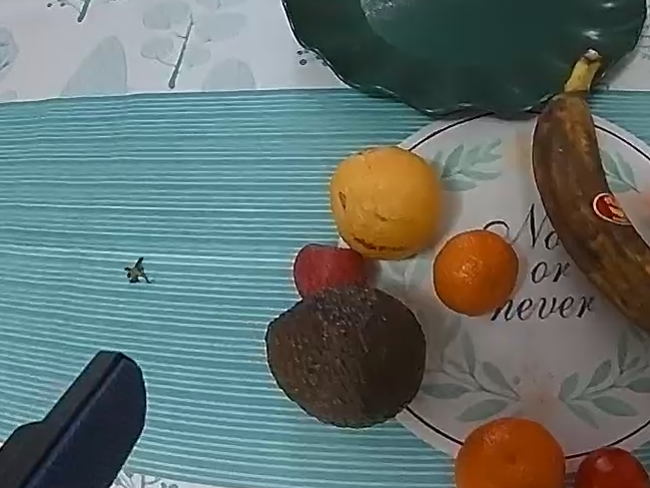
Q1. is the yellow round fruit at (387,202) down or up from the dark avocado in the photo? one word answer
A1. up

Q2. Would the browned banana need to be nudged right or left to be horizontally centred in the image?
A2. left

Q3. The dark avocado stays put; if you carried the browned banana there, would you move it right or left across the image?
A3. left

